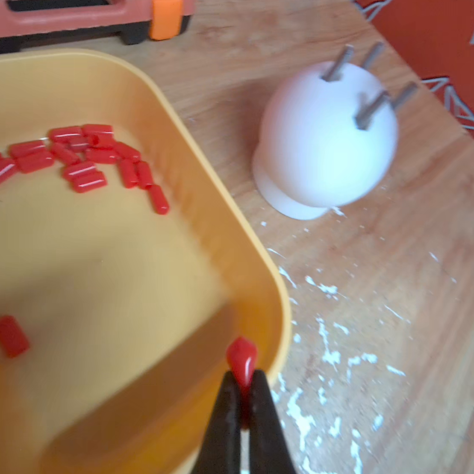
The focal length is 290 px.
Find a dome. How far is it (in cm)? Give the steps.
Location: (316, 152)
Edge pixels: (298, 74), (368, 192)
Size in pixels = sqrt((368 - 298)^2 + (192 - 74)^2) = 137 px
Actual size: about 10.9 cm
Distance = focal length * actual size / size in pixels = 290 * 10.9 / 137 = 23.1 cm
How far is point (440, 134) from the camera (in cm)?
47.9
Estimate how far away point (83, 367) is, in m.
0.182
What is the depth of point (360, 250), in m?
0.310
